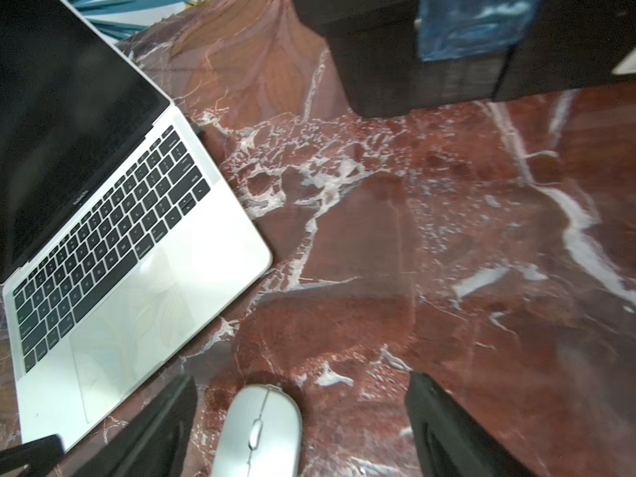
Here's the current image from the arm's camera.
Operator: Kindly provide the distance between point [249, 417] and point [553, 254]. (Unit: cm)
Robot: 21 centimeters
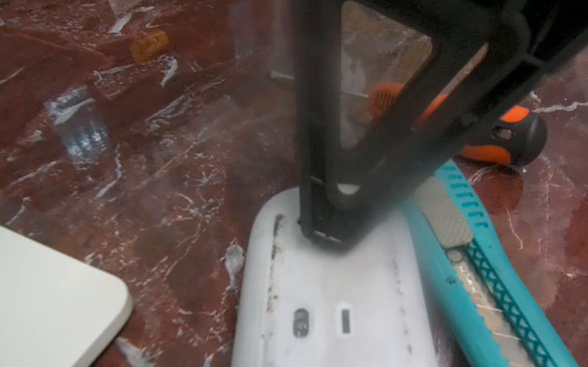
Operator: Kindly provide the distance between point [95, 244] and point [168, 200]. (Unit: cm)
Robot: 3 centimeters
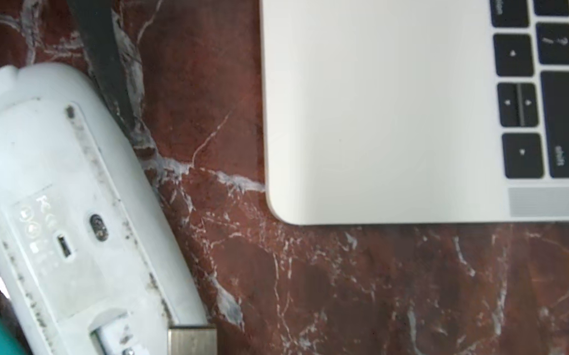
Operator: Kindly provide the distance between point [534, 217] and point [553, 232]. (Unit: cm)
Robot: 2 centimeters
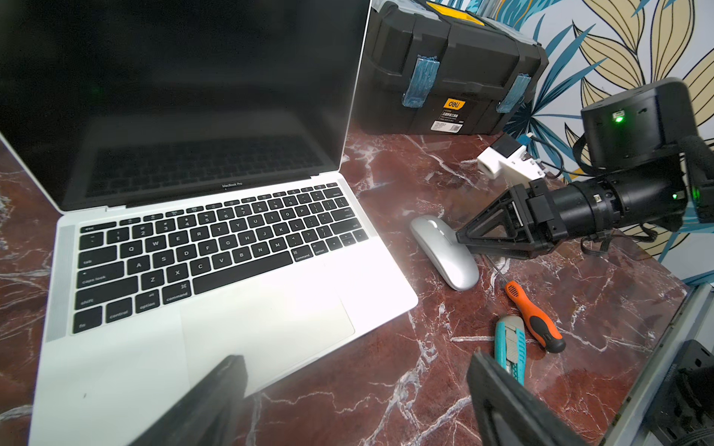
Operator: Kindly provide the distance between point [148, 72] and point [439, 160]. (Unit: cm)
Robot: 45 centimeters
